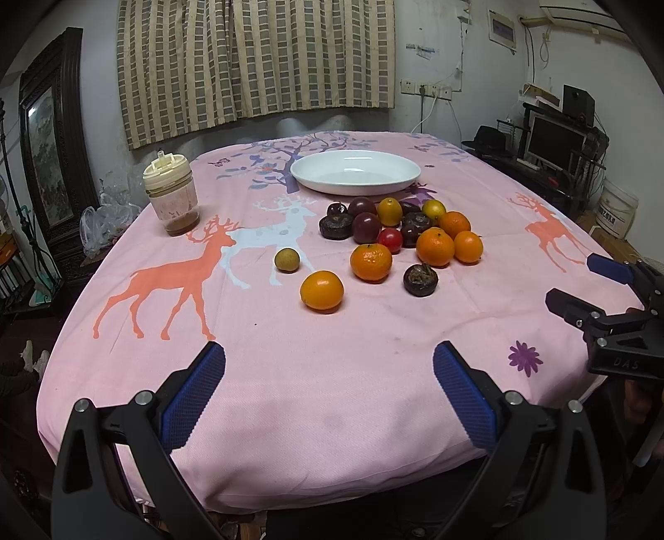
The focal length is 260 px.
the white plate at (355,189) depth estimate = 38.6 centimetres.
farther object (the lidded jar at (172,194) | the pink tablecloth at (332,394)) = The lidded jar.
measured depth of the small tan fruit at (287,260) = 27.3 centimetres.
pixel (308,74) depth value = 93.8 centimetres.
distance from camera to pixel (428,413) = 14.3 centimetres.
